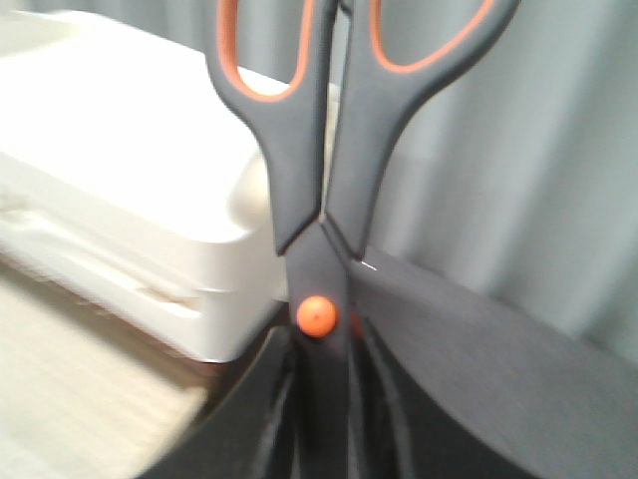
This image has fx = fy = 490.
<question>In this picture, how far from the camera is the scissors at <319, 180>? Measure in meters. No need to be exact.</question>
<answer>0.11</answer>
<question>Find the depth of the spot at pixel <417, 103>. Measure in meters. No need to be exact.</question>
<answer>0.10</answer>
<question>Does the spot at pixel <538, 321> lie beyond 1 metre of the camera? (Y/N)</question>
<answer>N</answer>
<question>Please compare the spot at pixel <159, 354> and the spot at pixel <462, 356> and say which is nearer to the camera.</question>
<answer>spot at pixel <159, 354></answer>
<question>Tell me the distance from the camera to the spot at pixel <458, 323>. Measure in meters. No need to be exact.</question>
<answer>0.69</answer>
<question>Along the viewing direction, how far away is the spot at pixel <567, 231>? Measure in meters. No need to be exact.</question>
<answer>0.61</answer>
